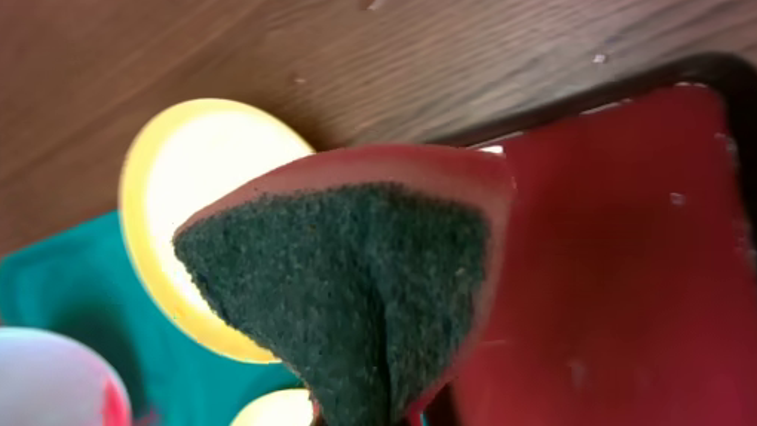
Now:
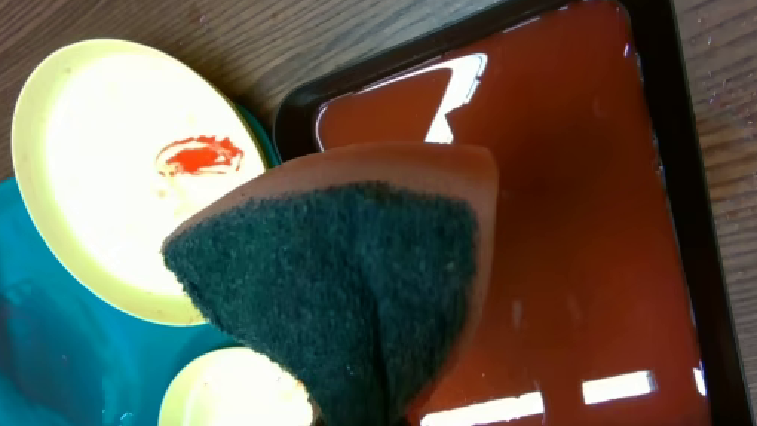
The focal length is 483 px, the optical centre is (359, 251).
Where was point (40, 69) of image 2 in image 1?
[155, 120]
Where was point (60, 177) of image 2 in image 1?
[158, 215]
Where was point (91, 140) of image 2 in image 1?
[190, 184]
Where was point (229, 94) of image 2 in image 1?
[318, 148]
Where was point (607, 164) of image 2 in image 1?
[694, 243]
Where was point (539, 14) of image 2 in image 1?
[631, 96]
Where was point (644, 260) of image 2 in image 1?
[731, 344]
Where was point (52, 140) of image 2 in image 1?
[156, 182]
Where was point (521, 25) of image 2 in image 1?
[611, 105]
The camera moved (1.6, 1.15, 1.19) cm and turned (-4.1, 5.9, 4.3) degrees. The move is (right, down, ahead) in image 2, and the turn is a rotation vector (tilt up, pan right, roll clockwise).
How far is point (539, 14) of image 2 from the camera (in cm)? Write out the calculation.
Match in image 1: (631, 96)
Lens distortion: small
Corrected for the turn = (631, 96) rotated by (4.1, -5.9, -4.3) degrees = (562, 48)
Parallax in y = 48 - 14 = 34 px
Pixels from centre = 48 - 251 = -203 px
Depth = (focal length · move down - pixels from centre · move ahead) / parallax = (483 · 1.15 - (-203) · 1.19) / 34 = (555.45 - (-241.57)) / 34 = 797.02 / 34 = 23.4 cm
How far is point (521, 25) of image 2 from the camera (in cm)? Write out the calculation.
Match in image 1: (611, 105)
Lens distortion: small
Corrected for the turn = (611, 105) rotated by (4.1, -5.9, -4.3) degrees = (544, 58)
Parallax in y = 58 - 25 = 33 px
Pixels from centre = 58 - 251 = -193 px
Depth = (focal length · move down - pixels from centre · move ahead) / parallax = (483 · 1.15 - (-193) · 1.19) / 33 = (555.45 - (-229.67)) / 33 = 785.12 / 33 = 23.8 cm
